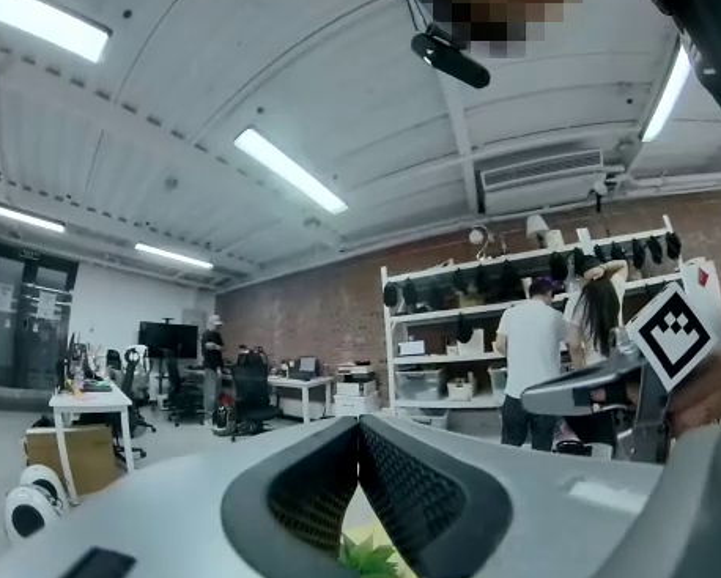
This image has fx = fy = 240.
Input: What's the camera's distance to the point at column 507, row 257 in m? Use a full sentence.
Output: The point at column 507, row 257 sits 2.00 meters from the camera.
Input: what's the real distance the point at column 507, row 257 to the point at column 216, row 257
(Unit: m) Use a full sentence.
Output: The vector from the point at column 507, row 257 to the point at column 216, row 257 has a length of 4.56 meters.
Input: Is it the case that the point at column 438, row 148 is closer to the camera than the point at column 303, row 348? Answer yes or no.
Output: Yes.
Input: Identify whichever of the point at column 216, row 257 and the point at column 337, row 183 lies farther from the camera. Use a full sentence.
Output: Of the point at column 216, row 257 and the point at column 337, row 183, the camera is farther from the point at column 216, row 257.
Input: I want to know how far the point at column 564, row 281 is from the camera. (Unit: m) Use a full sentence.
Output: Looking through the camera, the point at column 564, row 281 is about 1.80 meters away.
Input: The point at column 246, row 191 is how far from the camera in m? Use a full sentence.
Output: From where the picture was taken, the point at column 246, row 191 is about 2.31 meters away.
